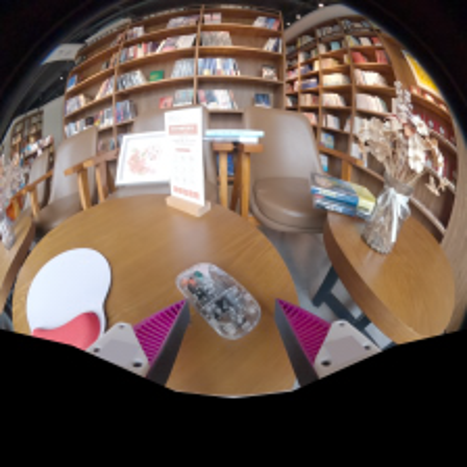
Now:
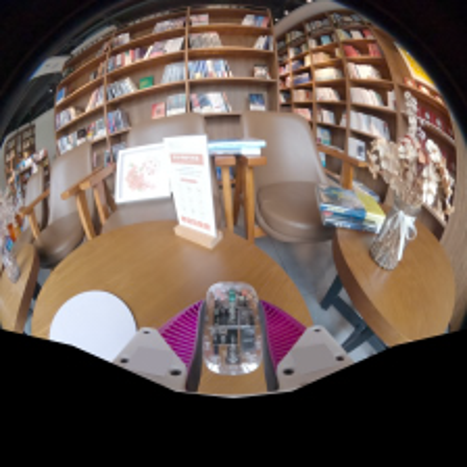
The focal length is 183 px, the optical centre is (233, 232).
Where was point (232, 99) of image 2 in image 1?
[238, 97]
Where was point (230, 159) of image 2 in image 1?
[227, 145]
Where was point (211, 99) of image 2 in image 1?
[218, 95]
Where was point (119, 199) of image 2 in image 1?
[120, 180]
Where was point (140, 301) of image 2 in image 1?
[121, 257]
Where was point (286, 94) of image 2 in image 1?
[294, 98]
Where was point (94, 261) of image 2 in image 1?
[86, 225]
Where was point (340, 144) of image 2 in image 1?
[343, 150]
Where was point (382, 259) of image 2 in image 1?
[375, 241]
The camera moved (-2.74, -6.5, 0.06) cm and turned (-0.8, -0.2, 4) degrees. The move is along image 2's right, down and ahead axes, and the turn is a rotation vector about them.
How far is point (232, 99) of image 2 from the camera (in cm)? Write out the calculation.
Same point in image 1: (238, 97)
Lens distortion: too large to triangulate
Depth ≈ 160.9 cm
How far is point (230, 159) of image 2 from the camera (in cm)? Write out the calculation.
Same point in image 1: (227, 145)
Lens distortion: too large to triangulate
Depth ≈ 59.9 cm
